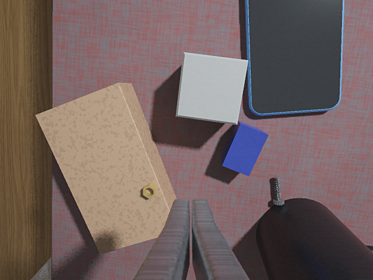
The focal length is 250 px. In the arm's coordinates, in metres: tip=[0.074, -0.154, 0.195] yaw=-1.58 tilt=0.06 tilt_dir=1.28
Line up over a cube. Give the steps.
Cube: pixel (211, 88)
Spot straight below the gripper: (199, 143)
Gap right in the picture ≈ 0.010 m
Gap up in the picture ≈ 0.049 m
Picture right, in the arm's axes = (cos(yaw), sin(yaw)) = (cos(-1.58), sin(-1.58)) = (-0.009, -1.000)
Picture up, in the arm's axes = (-sin(yaw), cos(yaw)) = (1.000, -0.009)
Move = gap right × picture right + gap up × picture up = 0.010 × (-0.009, -1.000) + 0.049 × (1.000, -0.009) = (0.049, -0.010) m
New position = tip + move = (0.074, -0.154) + (0.049, -0.010) = (0.123, -0.164) m
Distance to move = √(0.049² + (-0.010)²) = 0.050 m
Already lined up (within 0.02 m)? 0.050 ≥ 0.02, so no
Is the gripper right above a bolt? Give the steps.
Bolt: pixel (278, 198)
Spot straight below the gripper: (199, 143)
Gap right in the picture ≈ 0.071 m
Gap up in the picture ≈ -0.049 m
Picture right, in the arm's axes = (cos(yaw), sin(yaw)) = (cos(-1.58), sin(-1.58)) = (-0.009, -1.000)
Picture up, in the arm's axes = (-sin(yaw), cos(yaw)) = (1.000, -0.009)
Move = gap right × picture right + gap up × picture up = 0.071 × (-0.009, -1.000) + (-0.049) × (1.000, -0.009) = (-0.050, -0.071) m
New position = tip + move = (0.074, -0.154) + (-0.050, -0.071) = (0.024, -0.225) m
Distance to move = √((-0.050)² + (-0.071)²) = 0.087 m
Lined up (within 0.02 m)? 0.087 ≥ 0.02, so no
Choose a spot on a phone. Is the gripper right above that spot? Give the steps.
Phone: pixel (293, 55)
Spot straight below the gripper: (199, 143)
Gap right in the picture ≈ 0.075 m
Gap up in the picture ≈ 0.073 m
Picture right, in the arm's axes = (cos(yaw), sin(yaw)) = (cos(-1.58), sin(-1.58)) = (-0.009, -1.000)
Picture up, in the arm's axes = (-sin(yaw), cos(yaw)) = (1.000, -0.009)
Move = gap right × picture right + gap up × picture up = 0.075 × (-0.009, -1.000) + 0.073 × (1.000, -0.009) = (0.072, -0.076) m
New position = tip + move = (0.074, -0.154) + (0.072, -0.076) = (0.146, -0.230) m
Distance to move = √(0.072² + (-0.076)²) = 0.105 m
Lined up (within 0.02 m)? 0.105 ≥ 0.02, so no
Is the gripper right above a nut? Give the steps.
Nut: pixel (148, 194)
Spot straight below the gripper: (199, 143)
Gap right in the picture ≈ -0.040 m
Gap up in the picture ≈ -0.033 m
Picture right, in the arm's axes = (cos(yaw), sin(yaw)) = (cos(-1.58), sin(-1.58)) = (-0.009, -1.000)
Picture up, in the arm's axes = (-sin(yaw), cos(yaw)) = (1.000, -0.009)
Move = gap right × picture right + gap up × picture up = -0.040 × (-0.009, -1.000) + (-0.033) × (1.000, -0.009) = (-0.033, 0.040) m
New position = tip + move = (0.074, -0.154) + (-0.033, 0.040) = (0.041, -0.114) m
Distance to move = √((-0.033)² + 0.040²) = 0.052 m
Lined up (within 0.02 m)? 0.052 ≥ 0.02, so no
